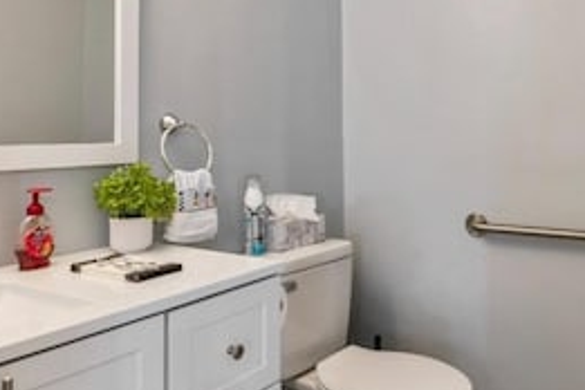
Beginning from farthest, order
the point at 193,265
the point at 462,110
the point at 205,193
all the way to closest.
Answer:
1. the point at 462,110
2. the point at 205,193
3. the point at 193,265

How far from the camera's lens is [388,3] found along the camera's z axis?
2.13 meters

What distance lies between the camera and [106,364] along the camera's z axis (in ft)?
3.58

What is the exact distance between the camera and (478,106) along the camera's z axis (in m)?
1.95

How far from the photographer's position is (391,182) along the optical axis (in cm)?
220

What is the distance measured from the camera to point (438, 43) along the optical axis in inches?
79.4

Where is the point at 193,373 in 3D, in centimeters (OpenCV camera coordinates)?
(-17, 34, 122)

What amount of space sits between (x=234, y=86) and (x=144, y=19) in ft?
1.16

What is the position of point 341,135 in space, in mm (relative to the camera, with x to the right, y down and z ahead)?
(216, -247, 2308)

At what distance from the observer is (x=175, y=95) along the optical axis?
5.71 feet

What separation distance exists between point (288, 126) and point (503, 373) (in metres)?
1.16

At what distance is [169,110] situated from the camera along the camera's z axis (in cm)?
173

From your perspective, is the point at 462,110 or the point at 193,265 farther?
the point at 462,110

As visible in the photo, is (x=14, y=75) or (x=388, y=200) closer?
(x=14, y=75)

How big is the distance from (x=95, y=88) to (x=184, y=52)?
30 cm

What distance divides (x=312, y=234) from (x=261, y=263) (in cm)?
58

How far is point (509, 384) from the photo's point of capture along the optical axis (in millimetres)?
1982

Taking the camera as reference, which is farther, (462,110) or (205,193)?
(462,110)

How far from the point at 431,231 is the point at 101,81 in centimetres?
121

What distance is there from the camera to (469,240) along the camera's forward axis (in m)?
2.02

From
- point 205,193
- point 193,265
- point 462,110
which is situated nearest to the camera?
point 193,265

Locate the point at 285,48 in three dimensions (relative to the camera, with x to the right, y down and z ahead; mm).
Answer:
(-8, -531, 2049)

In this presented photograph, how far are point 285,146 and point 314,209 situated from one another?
9.7 inches
